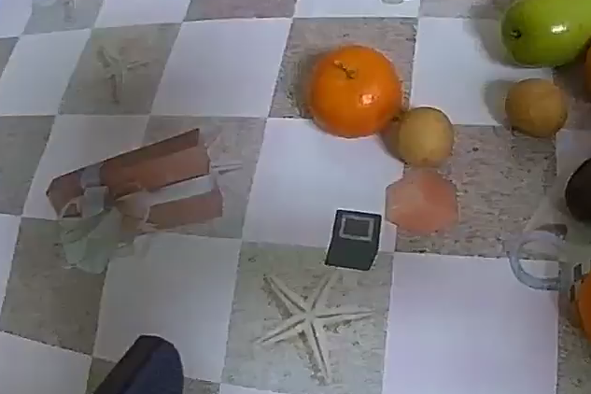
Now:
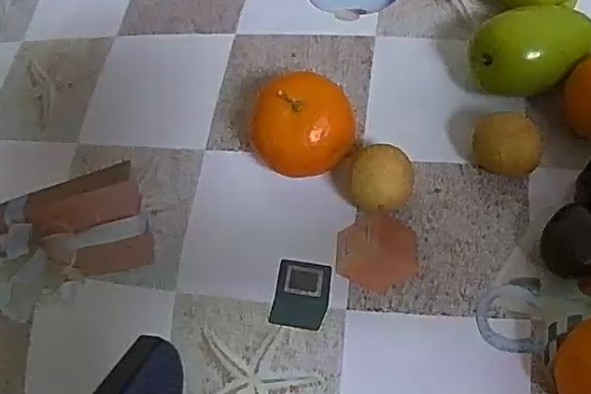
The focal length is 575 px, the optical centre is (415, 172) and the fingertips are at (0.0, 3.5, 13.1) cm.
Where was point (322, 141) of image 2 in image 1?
[373, 103]
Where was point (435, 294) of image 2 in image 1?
[473, 238]
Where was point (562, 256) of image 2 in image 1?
[585, 204]
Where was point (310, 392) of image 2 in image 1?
[361, 326]
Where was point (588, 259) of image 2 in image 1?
out of view
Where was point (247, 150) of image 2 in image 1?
[306, 117]
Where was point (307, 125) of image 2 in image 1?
[359, 90]
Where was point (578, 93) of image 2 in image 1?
out of view
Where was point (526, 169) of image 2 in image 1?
[553, 129]
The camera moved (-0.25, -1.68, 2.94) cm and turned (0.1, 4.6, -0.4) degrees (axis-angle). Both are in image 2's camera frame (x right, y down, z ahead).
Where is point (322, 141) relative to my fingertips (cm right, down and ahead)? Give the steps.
Match in image 1: (373, 103)
Lens distortion: small
Corrected for the turn = (373, 103) rotated by (-0.1, -4.6, 0.4) degrees = (327, 103)
Shift in y = 103 - 141 = -38 px
Pixels from centre = 103 - 172 = -69 px
Depth = (focal length × move down - pixels from centre × move ahead) / shift = (575 × (-1.68) - (-69) × 2.94) / (-38) = (-966 - (-202.86)) / (-38) = -763.14 / (-38) = 20.1 cm
Right of the camera = (x - centre x) × depth / focal length = (322 - 415) × 20.1 / 575 = -3.3 cm
Down from the camera = (y - centre y) × depth / focal length = (141 - 172) × 20.1 / 575 = -1.1 cm
Offset = (right, down, depth) - fingertips = (-3.3, -1.1, 20.1) - (0.0, 3.5, 13.1) = (-3.3, -4.6, 7.0) cm
Between the fingers? no
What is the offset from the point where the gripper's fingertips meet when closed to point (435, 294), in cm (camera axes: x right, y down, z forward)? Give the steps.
Match in image 1: (473, 238)
Lens distortion: small
Corrected for the turn = (473, 238) rotated by (-0.1, -4.6, 0.4) degrees = (426, 239)
Shift in y = 239 - 294 = -55 px
Pixels from centre = 239 - 172 = 67 px
Depth = (focal length × move down - pixels from centre × move ahead) / shift = (575 × (-1.68) - 67 × 2.94) / (-55) = (-966 - 196.98) / (-55) = -1162.98 / (-55) = 21.1 cm
Right of the camera = (x - centre x) × depth / focal length = (435 - 415) × 21.1 / 575 = 0.7 cm
Down from the camera = (y - centre y) × depth / focal length = (294 - 172) × 21.1 / 575 = 4.5 cm
Offset = (right, down, depth) - fingertips = (0.7, 4.5, 21.1) - (0.0, 3.5, 13.1) = (0.7, 1.0, 8.0) cm
Between the fingers? no
